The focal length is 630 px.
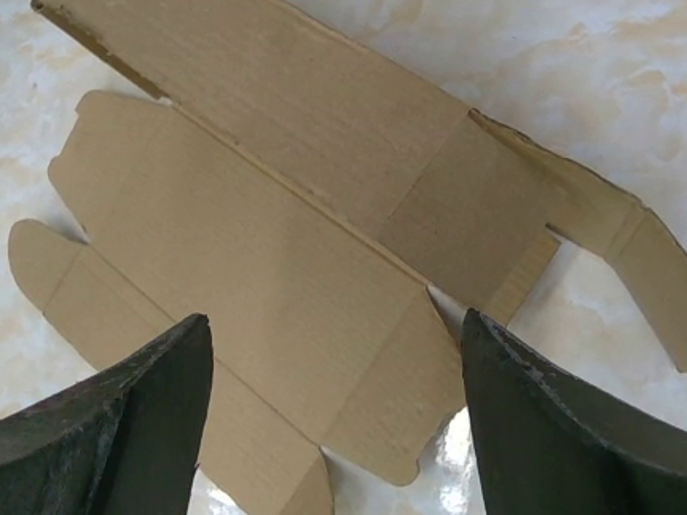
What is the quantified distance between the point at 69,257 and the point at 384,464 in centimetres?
21.0

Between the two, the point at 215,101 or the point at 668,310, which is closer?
the point at 668,310

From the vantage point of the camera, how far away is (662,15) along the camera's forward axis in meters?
0.248

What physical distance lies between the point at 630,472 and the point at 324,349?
23.3cm

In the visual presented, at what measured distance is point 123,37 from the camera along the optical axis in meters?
0.228

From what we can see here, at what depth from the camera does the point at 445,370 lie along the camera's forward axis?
263 millimetres

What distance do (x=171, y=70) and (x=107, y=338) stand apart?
17.6 cm

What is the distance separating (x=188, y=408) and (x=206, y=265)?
201 mm

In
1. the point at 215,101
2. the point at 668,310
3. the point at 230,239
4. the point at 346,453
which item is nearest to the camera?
the point at 668,310

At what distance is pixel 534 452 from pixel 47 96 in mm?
369

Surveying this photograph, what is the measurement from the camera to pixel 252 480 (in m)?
0.303

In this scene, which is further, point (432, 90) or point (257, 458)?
point (257, 458)

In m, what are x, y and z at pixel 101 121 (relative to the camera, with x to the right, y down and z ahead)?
(-0.134, -0.075, 0.344)

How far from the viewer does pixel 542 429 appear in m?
0.090

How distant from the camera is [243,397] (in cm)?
30.8

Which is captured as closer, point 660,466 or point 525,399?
point 660,466

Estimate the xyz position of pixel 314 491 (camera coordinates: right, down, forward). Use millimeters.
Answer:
(-13, 108, 289)

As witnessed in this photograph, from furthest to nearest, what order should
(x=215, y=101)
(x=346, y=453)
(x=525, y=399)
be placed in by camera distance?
(x=346, y=453) > (x=215, y=101) > (x=525, y=399)

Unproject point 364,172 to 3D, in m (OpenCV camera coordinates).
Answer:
(0.006, -0.026, 0.191)

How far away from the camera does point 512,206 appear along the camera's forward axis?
0.602 ft

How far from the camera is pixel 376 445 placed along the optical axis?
10.79 inches

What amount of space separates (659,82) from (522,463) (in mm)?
205

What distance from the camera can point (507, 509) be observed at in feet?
0.355
